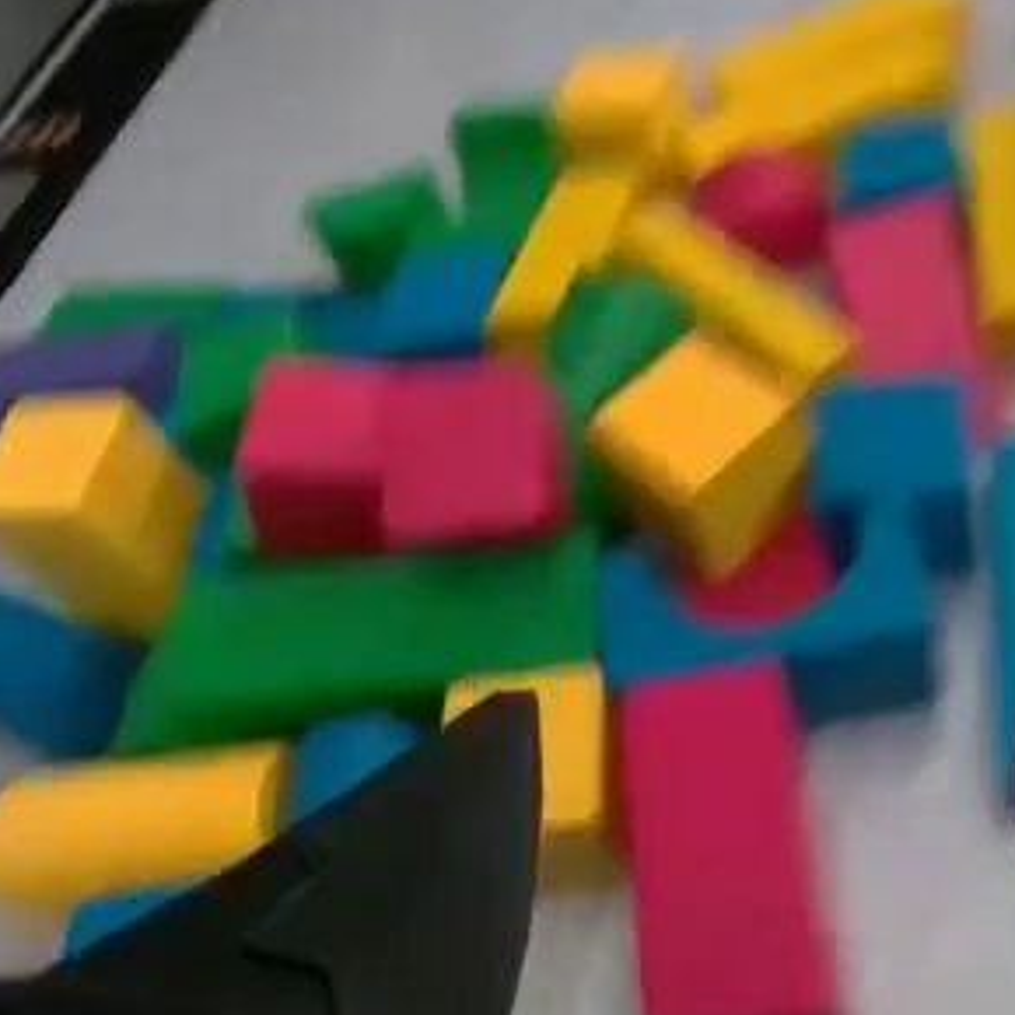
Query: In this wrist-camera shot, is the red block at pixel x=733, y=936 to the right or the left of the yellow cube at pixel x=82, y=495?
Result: right
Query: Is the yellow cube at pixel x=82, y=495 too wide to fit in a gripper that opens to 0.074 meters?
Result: No
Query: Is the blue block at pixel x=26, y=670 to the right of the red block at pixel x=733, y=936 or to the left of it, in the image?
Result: left
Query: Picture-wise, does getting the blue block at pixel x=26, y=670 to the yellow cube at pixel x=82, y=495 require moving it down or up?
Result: up
